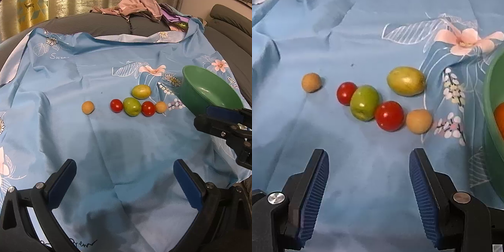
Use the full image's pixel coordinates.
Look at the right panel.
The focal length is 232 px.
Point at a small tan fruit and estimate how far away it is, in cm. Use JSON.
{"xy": [311, 82], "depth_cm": 29.7}
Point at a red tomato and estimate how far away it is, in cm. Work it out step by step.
Location: (347, 93)
Edges: (340, 103), (350, 82)
Size in pixels = sqrt((350 - 340)^2 + (103 - 82)^2) = 23 px
Actual size: about 2.8 cm
Depth = focal length * actual size / size in pixels = 232 * 2.8 / 23 = 28.2 cm
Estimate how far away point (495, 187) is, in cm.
16.9
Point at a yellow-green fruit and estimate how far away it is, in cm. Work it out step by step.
Location: (406, 81)
Edges: (386, 81), (425, 81)
Size in pixels = 425 - 386 = 39 px
Actual size: about 4.5 cm
Depth = focal length * actual size / size in pixels = 232 * 4.5 / 39 = 26.8 cm
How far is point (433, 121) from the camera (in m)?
0.232
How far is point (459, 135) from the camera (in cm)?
18.9
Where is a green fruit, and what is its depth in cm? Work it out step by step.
Location: (364, 102)
Edges: (357, 119), (370, 86)
Size in pixels = sqrt((370 - 357)^2 + (119 - 86)^2) = 35 px
Actual size: about 3.9 cm
Depth = focal length * actual size / size in pixels = 232 * 3.9 / 35 = 25.9 cm
